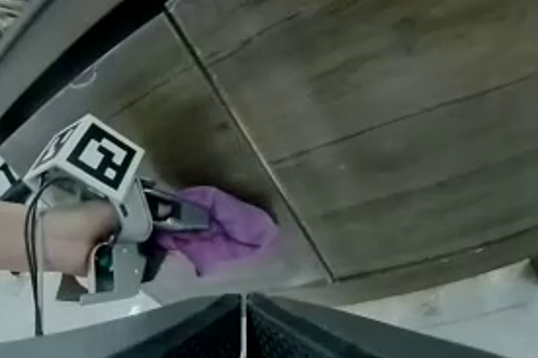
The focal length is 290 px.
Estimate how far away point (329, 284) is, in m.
0.451
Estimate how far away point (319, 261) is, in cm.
42.0
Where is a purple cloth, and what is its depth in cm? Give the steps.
Pixel: (243, 231)
Edges: (198, 270), (234, 198)
Size in the image = sqrt((234 - 198)**2 + (270 - 198)**2) = 80 px
Physical size ~ 9.8 cm
Distance from the camera = focal length * physical size / size in the image = 290 * 9.8 / 80 = 35.5 cm
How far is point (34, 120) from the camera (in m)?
0.354
